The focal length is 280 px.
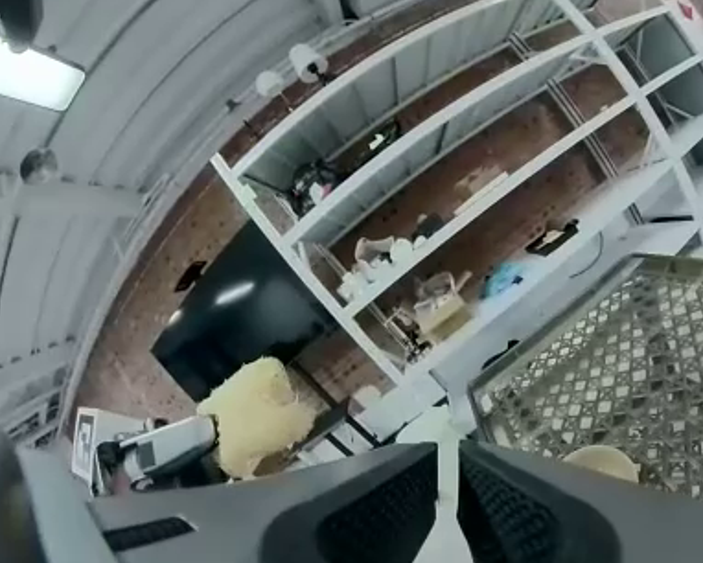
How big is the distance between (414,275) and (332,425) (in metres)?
1.031

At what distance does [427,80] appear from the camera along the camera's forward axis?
1.507 meters

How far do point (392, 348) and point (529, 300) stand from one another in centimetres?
97.6

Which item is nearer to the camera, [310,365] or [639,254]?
[639,254]

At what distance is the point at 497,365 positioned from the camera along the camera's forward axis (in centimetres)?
61.4

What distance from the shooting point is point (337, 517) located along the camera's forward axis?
0.061 m

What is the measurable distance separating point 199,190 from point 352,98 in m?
1.303

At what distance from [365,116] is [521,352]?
5.044 feet

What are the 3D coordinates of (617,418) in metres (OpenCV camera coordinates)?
(0.374, 0.205, 0.252)

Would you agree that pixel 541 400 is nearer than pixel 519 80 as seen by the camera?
Yes

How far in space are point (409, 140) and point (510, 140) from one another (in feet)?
3.164

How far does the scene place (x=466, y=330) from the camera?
1.122m

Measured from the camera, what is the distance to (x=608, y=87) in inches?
49.16

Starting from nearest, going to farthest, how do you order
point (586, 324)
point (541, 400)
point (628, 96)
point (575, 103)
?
point (541, 400), point (586, 324), point (628, 96), point (575, 103)

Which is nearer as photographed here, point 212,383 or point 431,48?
point 431,48

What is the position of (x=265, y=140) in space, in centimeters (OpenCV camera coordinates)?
(-39.9, -61.2, 121.5)

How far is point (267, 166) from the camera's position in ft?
4.645

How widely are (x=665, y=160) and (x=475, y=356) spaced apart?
165.8 centimetres

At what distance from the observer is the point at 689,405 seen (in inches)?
6.32

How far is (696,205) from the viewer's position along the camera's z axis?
72.4 centimetres

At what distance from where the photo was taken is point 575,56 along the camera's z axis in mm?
1001

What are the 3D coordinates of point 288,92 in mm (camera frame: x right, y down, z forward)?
(-514, -1316, 1860)

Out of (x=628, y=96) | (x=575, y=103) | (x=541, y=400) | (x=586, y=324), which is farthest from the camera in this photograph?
(x=575, y=103)
